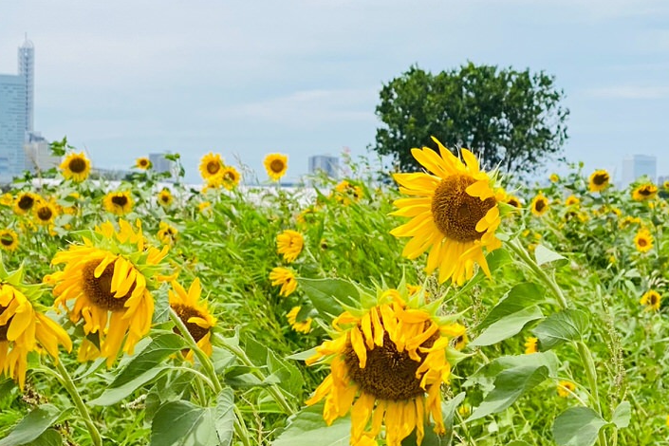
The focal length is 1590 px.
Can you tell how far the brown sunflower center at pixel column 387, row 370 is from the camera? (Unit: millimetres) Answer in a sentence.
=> The brown sunflower center at pixel column 387, row 370 has a depth from the camera of 1827 mm.
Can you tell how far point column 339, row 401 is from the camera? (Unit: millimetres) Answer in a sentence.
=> Point column 339, row 401 has a depth from the camera of 1848 mm.
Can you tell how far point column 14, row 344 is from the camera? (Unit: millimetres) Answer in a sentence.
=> Point column 14, row 344 has a depth from the camera of 1959 mm.
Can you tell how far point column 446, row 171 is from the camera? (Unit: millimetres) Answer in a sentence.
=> Point column 446, row 171 has a depth from the camera of 2079 mm.
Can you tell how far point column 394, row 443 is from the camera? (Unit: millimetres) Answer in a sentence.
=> Point column 394, row 443 has a depth from the camera of 1826 mm.
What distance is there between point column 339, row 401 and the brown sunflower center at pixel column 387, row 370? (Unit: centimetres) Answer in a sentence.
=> The direct distance between point column 339, row 401 and the brown sunflower center at pixel column 387, row 370 works out to 7.0 cm.
